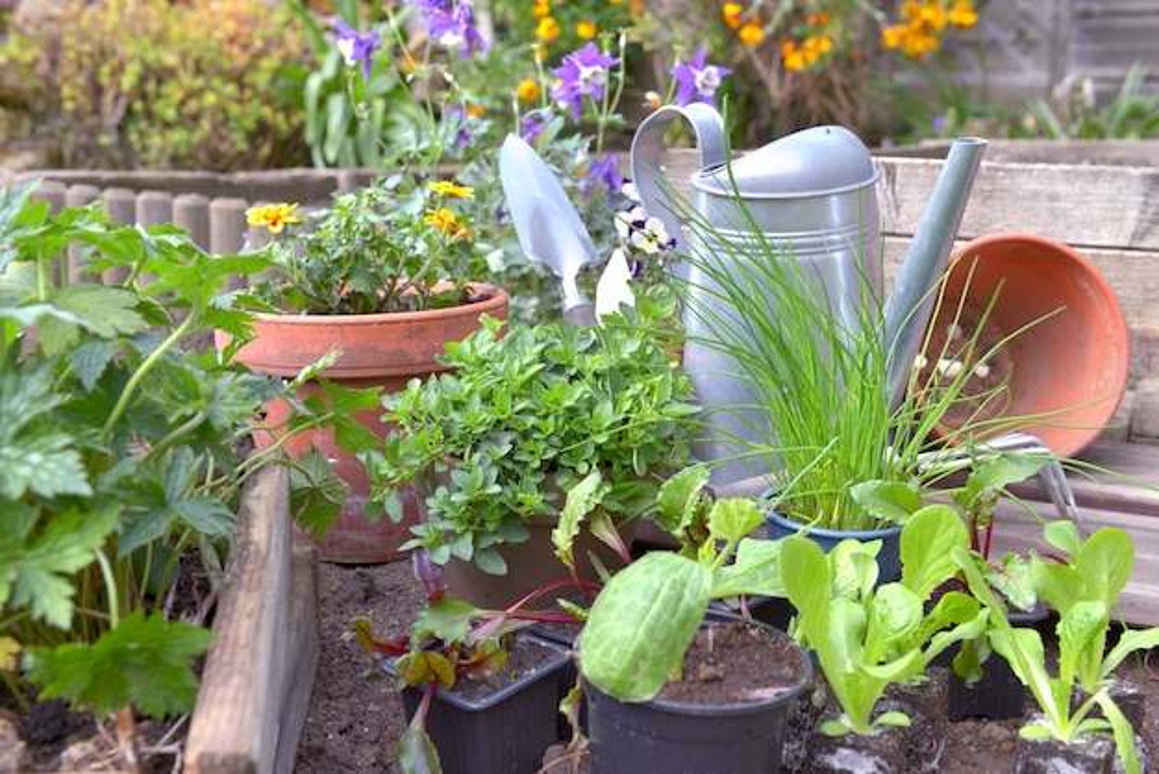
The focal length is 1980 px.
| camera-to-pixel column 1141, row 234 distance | 6.1 ft |
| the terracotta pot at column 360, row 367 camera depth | 5.3 ft |
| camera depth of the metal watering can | 5.1 ft |
